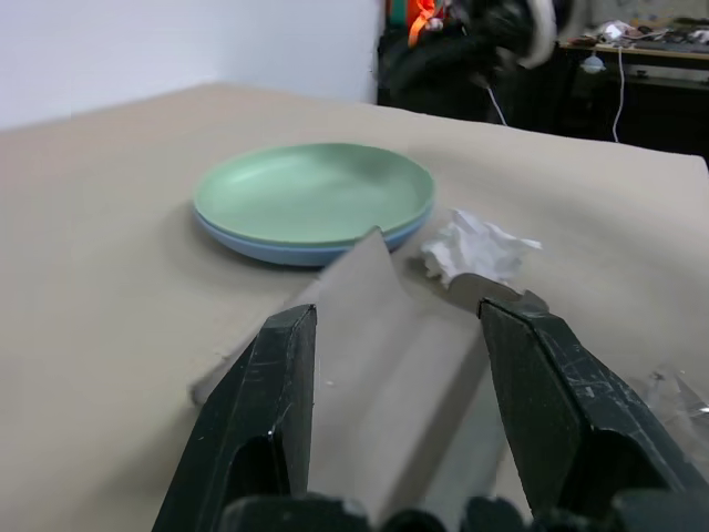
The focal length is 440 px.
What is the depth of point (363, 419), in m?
0.203
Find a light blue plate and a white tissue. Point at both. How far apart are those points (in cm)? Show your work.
Light blue plate: at (274, 254), depth ≈ 29.3 cm
White tissue: at (469, 246), depth ≈ 28.9 cm
Gap across the image ≈ 12.9 cm
Depth gap = 29.3 - 28.9 = 0.4 cm
Total distance = √(gap across the image² + depth gap²) = √(12.9² + 0.4²) = 12.9 cm
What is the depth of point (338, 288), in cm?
23.4
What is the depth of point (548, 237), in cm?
35.0
